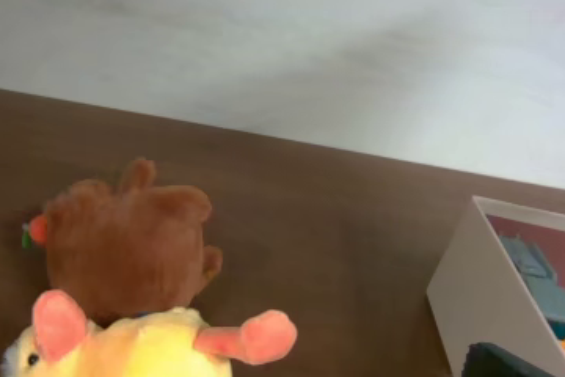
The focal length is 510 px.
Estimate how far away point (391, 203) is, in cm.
53.2
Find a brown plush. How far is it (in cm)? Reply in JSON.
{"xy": [131, 259], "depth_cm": 29.0}
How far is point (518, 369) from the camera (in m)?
0.08
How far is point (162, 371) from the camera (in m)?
0.22
